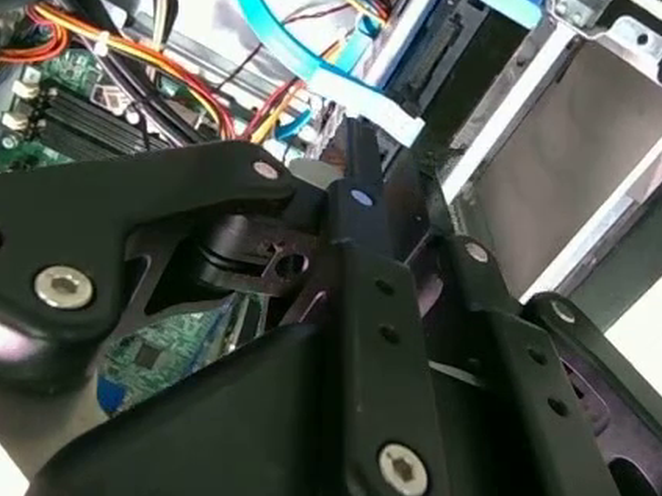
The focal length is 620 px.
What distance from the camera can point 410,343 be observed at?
0.084m

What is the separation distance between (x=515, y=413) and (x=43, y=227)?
0.065 meters

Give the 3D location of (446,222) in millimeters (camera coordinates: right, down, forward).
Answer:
(25, -5, 133)

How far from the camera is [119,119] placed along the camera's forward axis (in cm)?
33.0

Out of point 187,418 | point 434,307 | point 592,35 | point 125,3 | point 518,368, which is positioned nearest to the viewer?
point 187,418

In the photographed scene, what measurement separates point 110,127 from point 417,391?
0.986 feet

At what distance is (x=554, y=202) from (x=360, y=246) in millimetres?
184

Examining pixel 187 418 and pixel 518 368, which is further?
pixel 518 368

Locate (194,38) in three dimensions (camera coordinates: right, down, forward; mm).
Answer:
(-74, -114, 330)

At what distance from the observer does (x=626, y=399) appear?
0.103 meters

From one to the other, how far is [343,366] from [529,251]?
0.672ft

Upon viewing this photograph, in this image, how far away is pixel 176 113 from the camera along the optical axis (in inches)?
10.77

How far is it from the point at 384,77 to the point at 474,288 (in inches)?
3.80

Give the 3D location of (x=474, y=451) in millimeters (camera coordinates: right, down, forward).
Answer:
(19, 26, 82)

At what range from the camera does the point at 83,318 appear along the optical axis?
0.223 ft

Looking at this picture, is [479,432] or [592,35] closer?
[479,432]

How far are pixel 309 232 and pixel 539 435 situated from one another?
0.053 metres

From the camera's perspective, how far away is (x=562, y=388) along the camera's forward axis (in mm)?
90

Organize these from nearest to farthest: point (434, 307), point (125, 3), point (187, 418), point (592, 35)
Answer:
point (187, 418)
point (434, 307)
point (592, 35)
point (125, 3)

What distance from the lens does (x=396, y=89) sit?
0.187m

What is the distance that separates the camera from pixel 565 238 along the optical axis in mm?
238

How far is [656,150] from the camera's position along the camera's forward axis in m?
0.173

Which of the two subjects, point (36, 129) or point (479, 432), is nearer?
point (479, 432)
